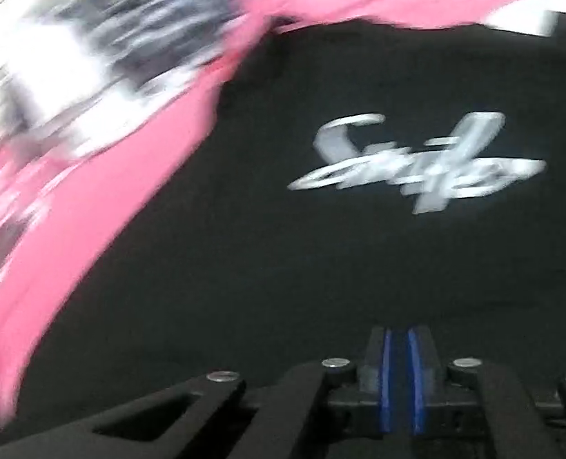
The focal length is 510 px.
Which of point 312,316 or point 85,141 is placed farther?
point 85,141

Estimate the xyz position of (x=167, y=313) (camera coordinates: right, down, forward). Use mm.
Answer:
(-76, 54, 328)

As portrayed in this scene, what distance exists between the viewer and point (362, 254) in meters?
0.286

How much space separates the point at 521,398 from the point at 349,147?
0.297 m

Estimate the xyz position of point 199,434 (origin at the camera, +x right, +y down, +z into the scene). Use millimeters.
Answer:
(-13, 29, 71)

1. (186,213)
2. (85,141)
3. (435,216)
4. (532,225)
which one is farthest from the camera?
(85,141)

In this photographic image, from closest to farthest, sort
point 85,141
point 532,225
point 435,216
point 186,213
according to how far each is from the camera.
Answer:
point 532,225, point 435,216, point 186,213, point 85,141

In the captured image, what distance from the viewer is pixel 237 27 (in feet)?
2.213

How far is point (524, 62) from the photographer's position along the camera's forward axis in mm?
331

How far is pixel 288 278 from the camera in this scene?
0.300 meters

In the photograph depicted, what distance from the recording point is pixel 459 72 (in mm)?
367

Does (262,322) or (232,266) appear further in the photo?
(232,266)

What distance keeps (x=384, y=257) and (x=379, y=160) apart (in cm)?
8.6

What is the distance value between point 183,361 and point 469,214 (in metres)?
0.183

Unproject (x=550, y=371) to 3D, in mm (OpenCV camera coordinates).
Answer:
(107, 60, 187)

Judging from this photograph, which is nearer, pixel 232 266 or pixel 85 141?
pixel 232 266

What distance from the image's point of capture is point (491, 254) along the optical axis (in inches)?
9.57

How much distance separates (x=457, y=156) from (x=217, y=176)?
7.69 inches

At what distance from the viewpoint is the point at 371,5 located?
1.749 feet

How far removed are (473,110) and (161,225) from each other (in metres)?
0.250

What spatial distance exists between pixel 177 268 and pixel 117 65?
37.1 cm

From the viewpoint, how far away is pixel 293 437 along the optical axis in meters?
0.070

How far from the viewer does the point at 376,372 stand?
0.103 m
